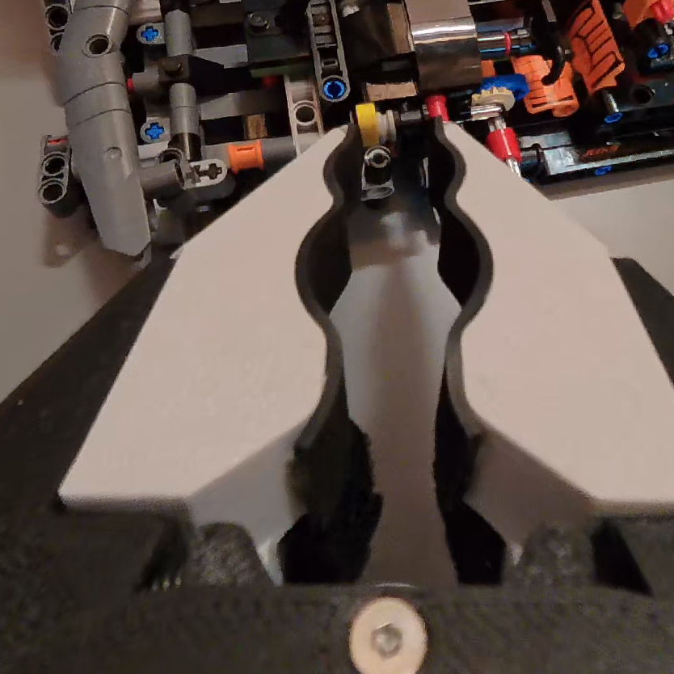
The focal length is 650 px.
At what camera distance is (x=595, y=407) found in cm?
7.3

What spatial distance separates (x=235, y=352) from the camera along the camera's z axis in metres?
0.082

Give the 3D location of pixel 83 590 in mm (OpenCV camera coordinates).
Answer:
(-21, 20, 65)

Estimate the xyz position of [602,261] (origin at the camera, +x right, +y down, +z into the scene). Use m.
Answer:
(0.038, -0.011, 0.090)

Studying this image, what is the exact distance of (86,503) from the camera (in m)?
0.071

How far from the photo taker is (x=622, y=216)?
0.175 m

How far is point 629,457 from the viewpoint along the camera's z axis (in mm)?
69

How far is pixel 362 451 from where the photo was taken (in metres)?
0.166

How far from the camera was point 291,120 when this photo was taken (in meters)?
0.156

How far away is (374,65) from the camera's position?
0.477 ft

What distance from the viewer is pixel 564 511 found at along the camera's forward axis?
68mm

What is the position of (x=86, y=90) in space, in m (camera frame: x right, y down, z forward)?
(-0.060, -0.061, 0.154)
